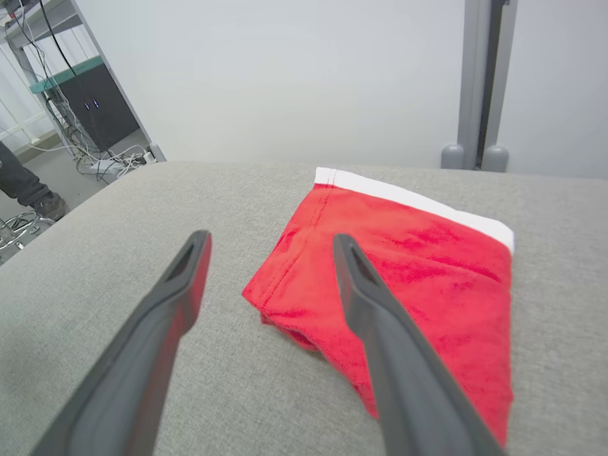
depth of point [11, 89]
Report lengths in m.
Somewhere near 2.212 metres.
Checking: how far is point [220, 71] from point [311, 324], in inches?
roughly 29.7 inches
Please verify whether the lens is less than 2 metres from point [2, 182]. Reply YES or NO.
YES
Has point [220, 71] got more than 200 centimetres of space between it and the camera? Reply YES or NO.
NO
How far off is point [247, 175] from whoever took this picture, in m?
About 0.465 metres.
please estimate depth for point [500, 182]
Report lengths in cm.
About 33.3 centimetres.
